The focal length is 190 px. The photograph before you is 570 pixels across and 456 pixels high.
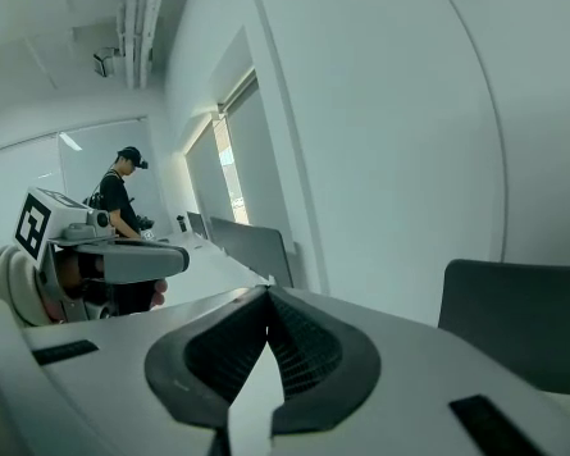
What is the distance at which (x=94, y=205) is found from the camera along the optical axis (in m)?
1.223

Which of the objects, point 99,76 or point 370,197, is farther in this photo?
point 99,76

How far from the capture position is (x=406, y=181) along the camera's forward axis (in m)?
0.357

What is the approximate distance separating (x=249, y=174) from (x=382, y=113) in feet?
3.044

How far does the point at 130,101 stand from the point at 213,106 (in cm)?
186.0

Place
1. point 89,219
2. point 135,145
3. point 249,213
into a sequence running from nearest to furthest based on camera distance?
point 89,219
point 249,213
point 135,145

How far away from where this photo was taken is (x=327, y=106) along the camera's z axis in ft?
1.379

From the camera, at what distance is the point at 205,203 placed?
6.788 ft

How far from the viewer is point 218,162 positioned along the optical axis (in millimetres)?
1423

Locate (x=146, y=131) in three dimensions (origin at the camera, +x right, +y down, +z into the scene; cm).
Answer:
(-182.6, -122.4, 198.7)

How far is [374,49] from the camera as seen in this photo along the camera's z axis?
28.3 cm

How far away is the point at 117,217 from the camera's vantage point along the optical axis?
1272 millimetres

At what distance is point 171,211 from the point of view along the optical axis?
2.310 metres

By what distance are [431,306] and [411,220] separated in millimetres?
209

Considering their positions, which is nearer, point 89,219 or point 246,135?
point 89,219

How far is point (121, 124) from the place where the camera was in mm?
1777

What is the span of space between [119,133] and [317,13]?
2735 mm

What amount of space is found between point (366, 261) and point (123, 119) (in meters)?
3.003

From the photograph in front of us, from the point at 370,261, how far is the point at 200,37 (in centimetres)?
147.2

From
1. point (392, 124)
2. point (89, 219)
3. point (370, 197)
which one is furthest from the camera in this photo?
point (370, 197)

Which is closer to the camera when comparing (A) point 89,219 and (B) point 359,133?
(A) point 89,219

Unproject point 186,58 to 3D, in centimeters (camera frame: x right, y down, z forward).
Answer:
(-75.8, -130.1, 104.5)

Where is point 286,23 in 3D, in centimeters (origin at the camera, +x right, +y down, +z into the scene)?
(2.0, -59.0, 38.4)
